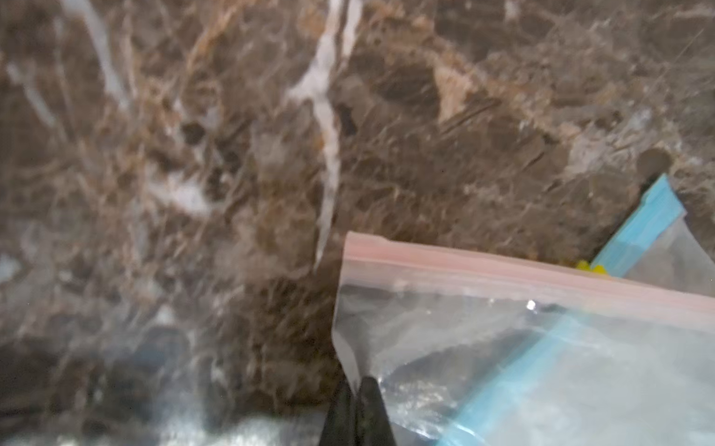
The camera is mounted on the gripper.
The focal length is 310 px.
(1) Is the spot at pixel <684, 200> more remote from the camera than the marble counter at <152, 135>? (Y/N)
Solution: Y
(2) Is the spot at pixel <500, 351> in excess of 58mm from the lens? (Y/N)
Solution: Y
(3) Between the marble counter at <152, 135> and the empty zipper bag at <540, 352>, what's the distance, in mm? Leave out the unit.
Solution: 136
(4) Which is closer: the empty zipper bag at <540, 352>, the spot at pixel <158, 196>?
Solution: spot at pixel <158, 196>
(5) In this image, which is closer: the spot at pixel <701, 139> or the spot at pixel <219, 359>?
Solution: spot at pixel <219, 359>
(6) If I'm looking through this camera, how far away is the spot at pixel <453, 173>, in mm? Leave out the unit.
Solution: 97
(7) How far is the spot at pixel <453, 173> away from the spot at pixel <500, 351>, in mm? Leave out the unit.
Solution: 60
(8) Tell me how far into the scene the spot at pixel <266, 137> sits, measured from the camera. (Unit: mm) Leave out the unit.
Solution: 83
